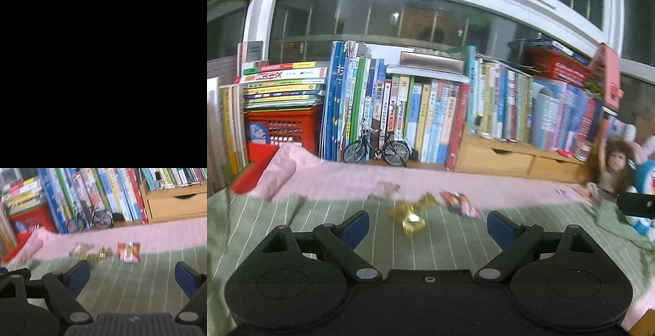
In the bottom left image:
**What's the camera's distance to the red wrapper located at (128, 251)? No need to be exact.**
Roughly 45 cm

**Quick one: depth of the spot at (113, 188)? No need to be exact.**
Roughly 60 cm

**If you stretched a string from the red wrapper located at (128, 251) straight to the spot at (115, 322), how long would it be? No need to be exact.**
Roughly 40 cm

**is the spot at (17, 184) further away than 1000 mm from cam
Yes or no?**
No

